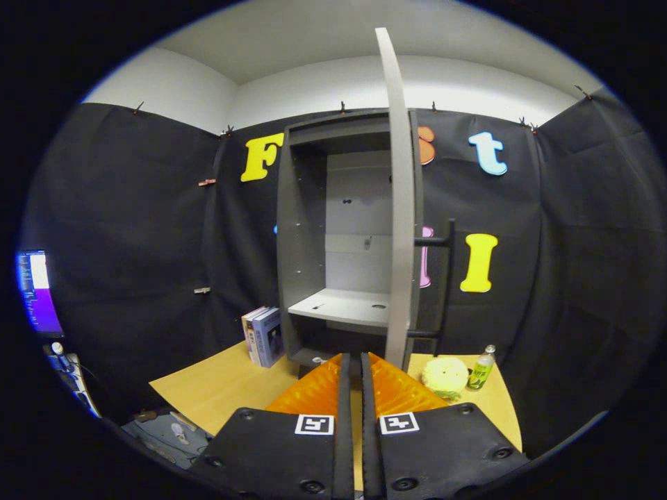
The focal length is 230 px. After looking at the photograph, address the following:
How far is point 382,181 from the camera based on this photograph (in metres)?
0.740

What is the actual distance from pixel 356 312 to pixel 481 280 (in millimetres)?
651

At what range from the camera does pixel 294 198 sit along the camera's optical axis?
634mm

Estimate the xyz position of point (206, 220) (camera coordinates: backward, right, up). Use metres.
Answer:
(-1.074, -0.678, 0.185)

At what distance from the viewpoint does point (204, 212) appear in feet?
3.501

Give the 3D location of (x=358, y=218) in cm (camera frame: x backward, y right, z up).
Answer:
(-78.8, 8.5, 12.8)

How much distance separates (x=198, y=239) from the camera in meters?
1.030

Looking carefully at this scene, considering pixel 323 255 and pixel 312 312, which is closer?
pixel 312 312

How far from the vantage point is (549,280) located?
2.138 feet

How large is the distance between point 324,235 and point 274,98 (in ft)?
3.599

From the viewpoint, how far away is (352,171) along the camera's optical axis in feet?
2.529

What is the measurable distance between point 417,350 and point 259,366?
70.8 centimetres

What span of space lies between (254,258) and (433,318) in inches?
35.00

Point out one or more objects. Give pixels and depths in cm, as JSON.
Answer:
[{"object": "cabinet", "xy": [303, 237], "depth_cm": 68.3}, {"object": "table", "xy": [217, 393], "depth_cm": 50.4}]

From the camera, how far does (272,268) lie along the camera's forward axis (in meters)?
1.052

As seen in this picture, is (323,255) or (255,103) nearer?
(323,255)

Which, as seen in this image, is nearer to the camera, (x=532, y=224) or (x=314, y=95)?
(x=532, y=224)

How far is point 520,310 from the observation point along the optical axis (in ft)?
2.559
